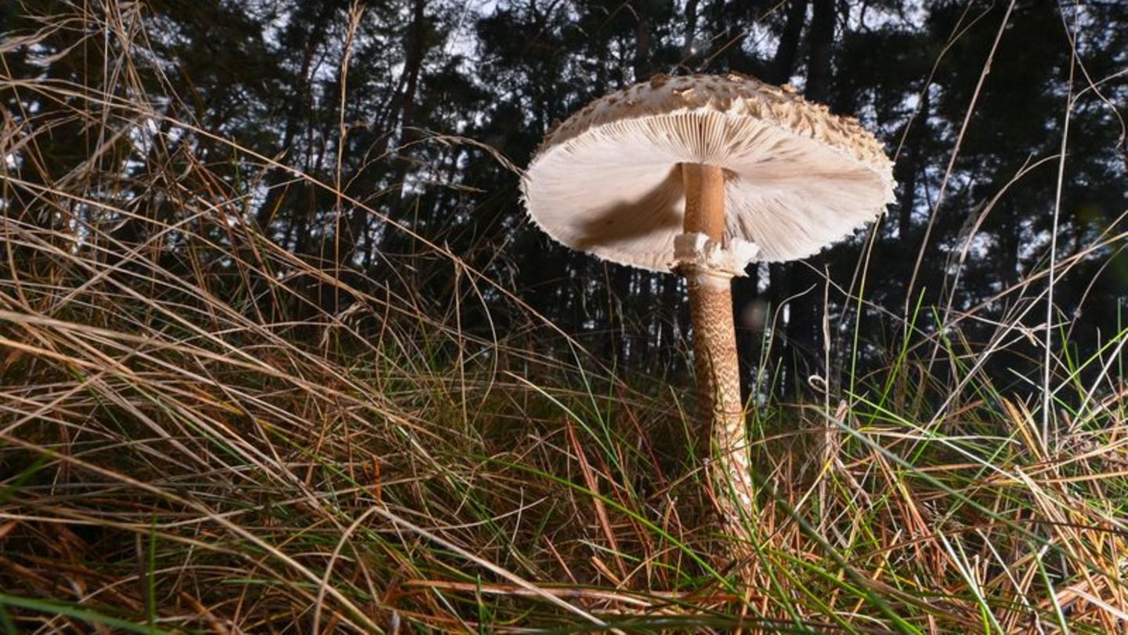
Measured from the camera, the white cap underside is 0.37 meters away.
The picture puts the scaly mushroom stem at (x=717, y=350) at a depth of 0.31 meters.
The estimated depth of the spot at pixel (x=614, y=244) from the camera is 0.41 meters.
The picture puts the spot at pixel (x=703, y=318) at a depth of 0.32 meters.
In the real scene, the white cap underside at (x=648, y=186) and the scaly mushroom stem at (x=717, y=350) are separated by 0.10 meters, point to point.
